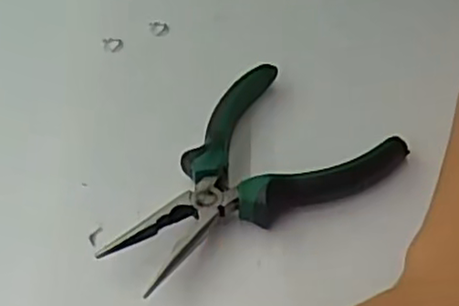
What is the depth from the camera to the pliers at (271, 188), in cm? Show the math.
Edge pixels: (263, 64), (102, 258)
True span parallel to the image plane: about 12.6 cm
Span in the image = sqrt((263 - 102)^2 + (258 - 64)^2) = 252 px
Focal length: about 680 px
Distance = focal length * true span / span in the image = 680 * 12.6 / 252 = 34.0 cm
